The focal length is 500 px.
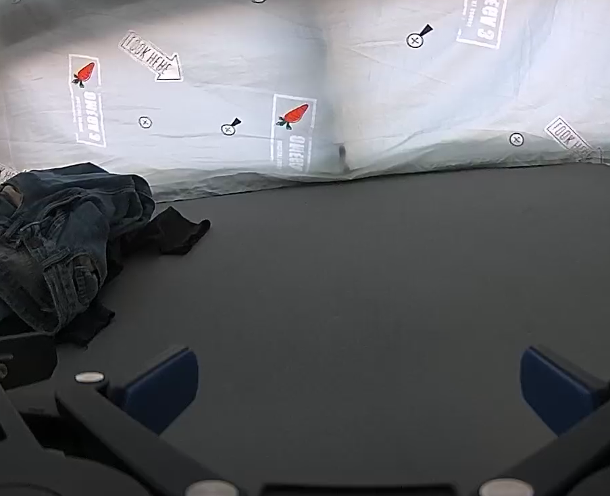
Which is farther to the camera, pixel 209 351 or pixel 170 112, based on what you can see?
pixel 170 112

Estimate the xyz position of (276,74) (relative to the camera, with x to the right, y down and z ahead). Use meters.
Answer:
(-0.059, -0.328, 0.917)

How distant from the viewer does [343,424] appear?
20.40 inches

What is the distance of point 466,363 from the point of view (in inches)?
21.79

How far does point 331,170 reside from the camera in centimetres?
102.2

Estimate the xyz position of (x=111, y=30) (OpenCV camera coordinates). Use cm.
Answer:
(-41.0, -43.5, 91.0)

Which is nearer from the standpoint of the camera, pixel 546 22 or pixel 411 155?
pixel 546 22

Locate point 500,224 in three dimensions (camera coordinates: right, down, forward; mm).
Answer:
(319, -37, 780)

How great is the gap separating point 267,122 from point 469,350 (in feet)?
2.01

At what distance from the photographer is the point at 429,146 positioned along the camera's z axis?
974mm

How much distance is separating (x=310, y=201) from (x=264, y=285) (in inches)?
10.42

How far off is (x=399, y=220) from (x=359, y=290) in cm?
19.7

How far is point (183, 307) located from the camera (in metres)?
0.75

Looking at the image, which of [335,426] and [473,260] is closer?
[335,426]

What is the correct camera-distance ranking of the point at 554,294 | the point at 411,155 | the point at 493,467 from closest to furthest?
the point at 493,467 → the point at 554,294 → the point at 411,155

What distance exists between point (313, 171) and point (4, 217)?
614 millimetres

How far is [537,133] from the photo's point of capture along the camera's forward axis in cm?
92.7

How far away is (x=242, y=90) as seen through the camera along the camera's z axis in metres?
0.94

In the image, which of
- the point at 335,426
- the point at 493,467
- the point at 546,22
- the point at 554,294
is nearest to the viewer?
the point at 493,467

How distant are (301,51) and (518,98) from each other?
0.43m

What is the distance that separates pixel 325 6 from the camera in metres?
0.83

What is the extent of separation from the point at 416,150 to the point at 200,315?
0.55 meters

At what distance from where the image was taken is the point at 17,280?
0.71 meters
